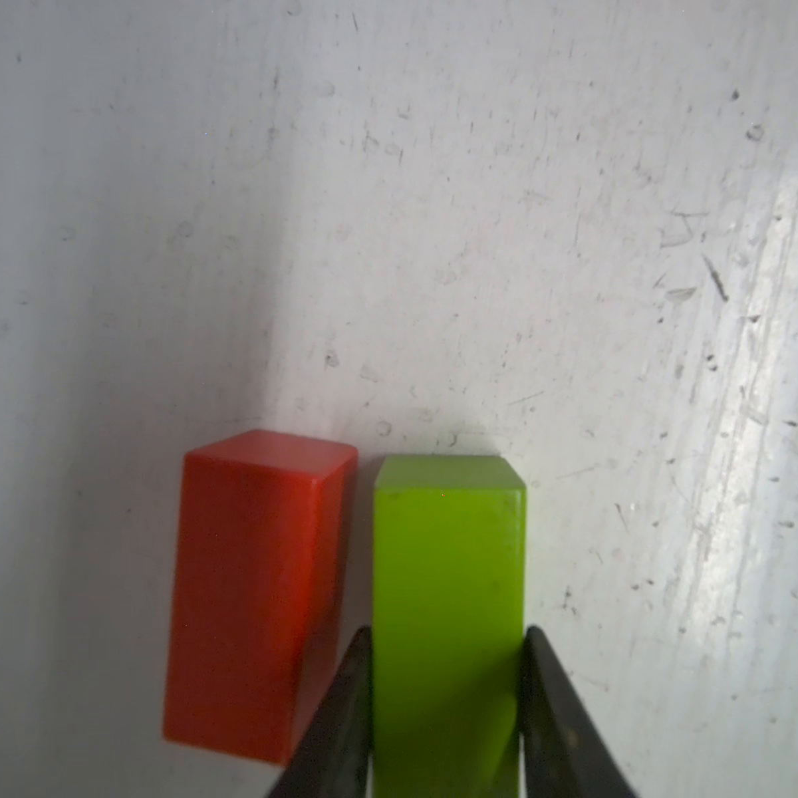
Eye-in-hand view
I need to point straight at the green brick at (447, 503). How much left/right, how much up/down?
Left by 0.0 centimetres; up by 3.2 centimetres
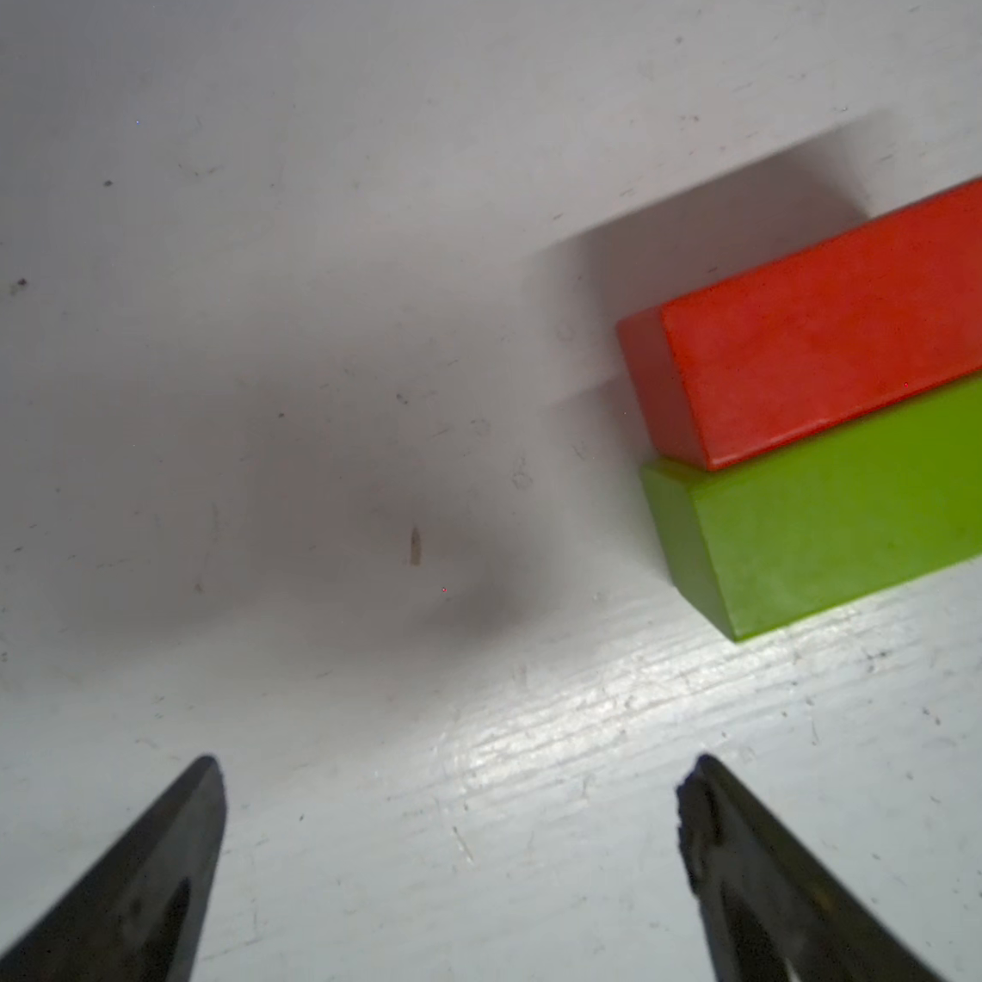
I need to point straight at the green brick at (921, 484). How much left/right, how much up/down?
Right by 8.2 centimetres; up by 3.8 centimetres
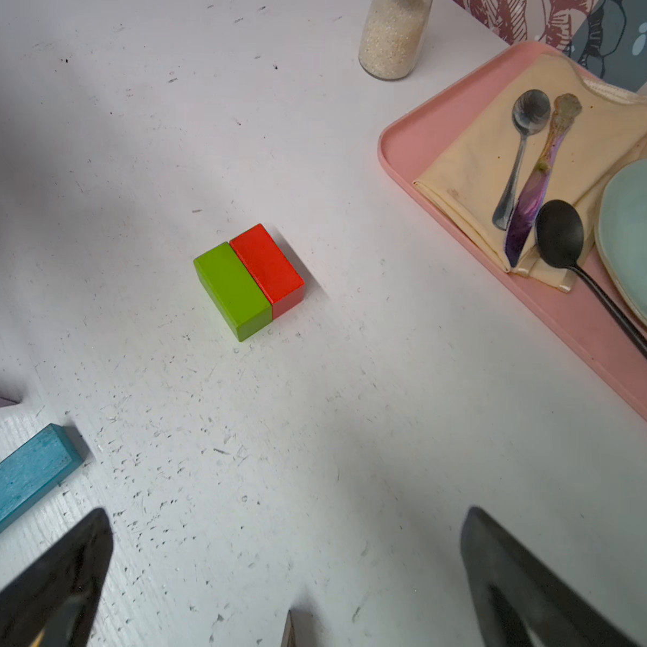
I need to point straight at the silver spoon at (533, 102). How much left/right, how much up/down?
Right by 23.9 centimetres; up by 10.8 centimetres
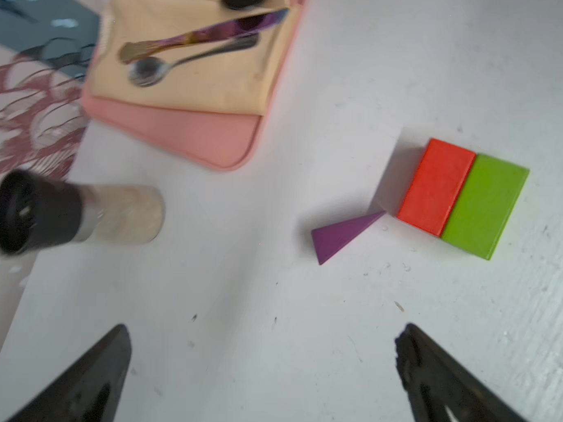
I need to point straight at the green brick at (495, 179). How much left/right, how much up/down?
Right by 15.4 centimetres; up by 0.6 centimetres
